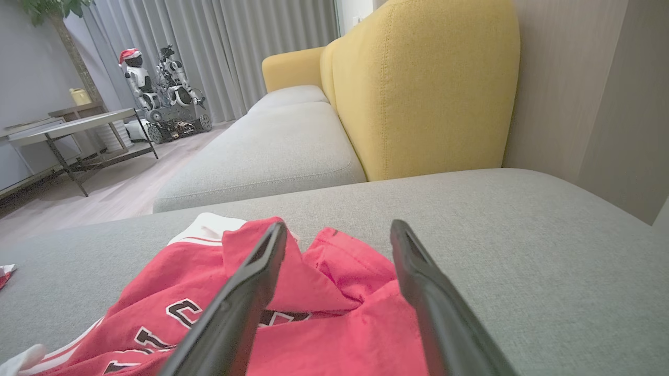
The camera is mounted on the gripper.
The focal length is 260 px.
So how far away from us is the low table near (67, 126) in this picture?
Roughly 155.8 centimetres.

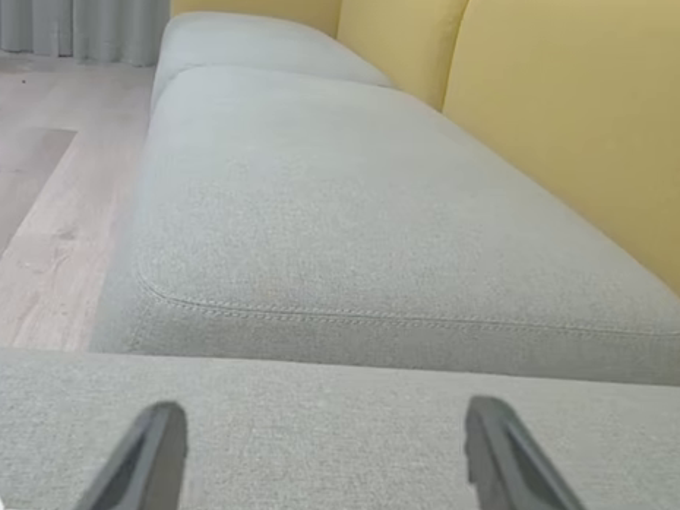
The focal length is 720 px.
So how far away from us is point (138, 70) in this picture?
Roughly 338.5 centimetres.

